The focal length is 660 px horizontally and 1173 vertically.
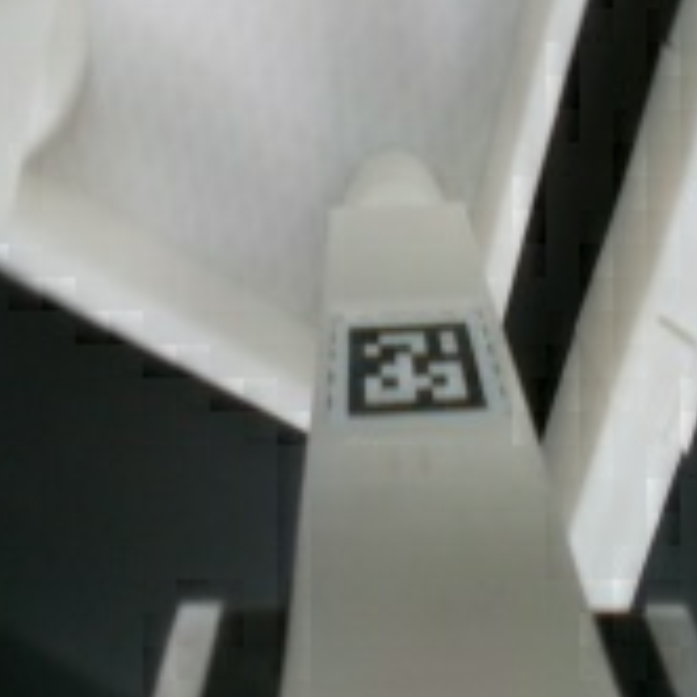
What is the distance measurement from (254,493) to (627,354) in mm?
109

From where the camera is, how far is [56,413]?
20.0 cm

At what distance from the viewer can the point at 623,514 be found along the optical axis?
167mm

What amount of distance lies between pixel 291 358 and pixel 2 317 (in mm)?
87

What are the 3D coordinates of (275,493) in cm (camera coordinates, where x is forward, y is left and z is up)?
(20.4, 2.2, -2.5)

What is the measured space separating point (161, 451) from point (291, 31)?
8.1cm

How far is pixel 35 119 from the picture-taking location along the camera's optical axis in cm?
15.3

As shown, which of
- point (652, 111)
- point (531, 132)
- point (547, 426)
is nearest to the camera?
point (531, 132)

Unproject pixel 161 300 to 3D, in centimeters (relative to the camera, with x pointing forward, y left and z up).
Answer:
(16.4, 4.5, 0.7)

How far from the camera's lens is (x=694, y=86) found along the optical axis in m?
0.153

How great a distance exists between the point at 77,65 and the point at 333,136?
0.064 meters

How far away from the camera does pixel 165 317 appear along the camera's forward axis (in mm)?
161

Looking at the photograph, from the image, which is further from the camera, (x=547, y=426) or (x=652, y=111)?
(x=547, y=426)

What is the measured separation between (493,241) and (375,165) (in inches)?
1.39

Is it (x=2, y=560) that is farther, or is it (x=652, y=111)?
(x=2, y=560)

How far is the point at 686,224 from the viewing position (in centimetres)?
15.2

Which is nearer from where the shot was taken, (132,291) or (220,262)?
(132,291)

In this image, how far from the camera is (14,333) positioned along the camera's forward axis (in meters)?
0.196

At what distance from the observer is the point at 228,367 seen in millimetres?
163

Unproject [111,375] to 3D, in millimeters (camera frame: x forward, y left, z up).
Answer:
(197, 69, -4)

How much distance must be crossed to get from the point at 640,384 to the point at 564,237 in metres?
0.035

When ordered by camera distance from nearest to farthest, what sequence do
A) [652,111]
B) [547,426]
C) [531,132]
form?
[531,132] < [652,111] < [547,426]

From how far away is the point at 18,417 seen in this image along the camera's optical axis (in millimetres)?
201
